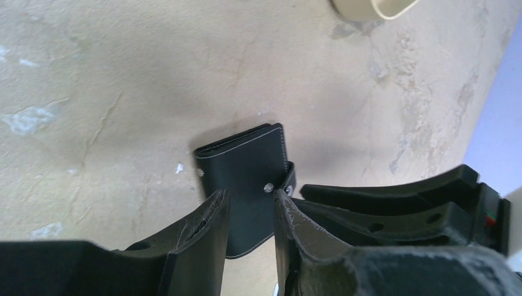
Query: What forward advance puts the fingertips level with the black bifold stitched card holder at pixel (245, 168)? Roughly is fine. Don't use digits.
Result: Five centimetres.
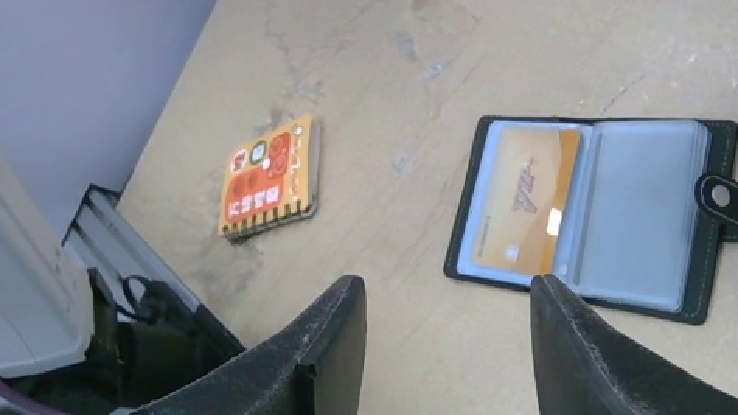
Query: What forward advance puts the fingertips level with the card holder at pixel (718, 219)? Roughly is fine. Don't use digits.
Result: Twelve centimetres.
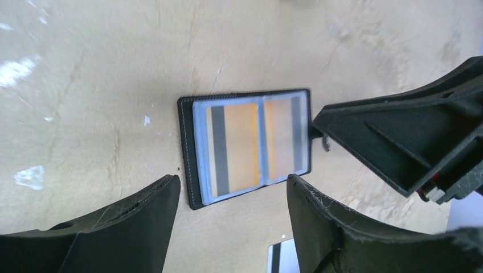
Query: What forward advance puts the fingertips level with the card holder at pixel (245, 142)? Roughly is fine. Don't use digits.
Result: Eight centimetres.
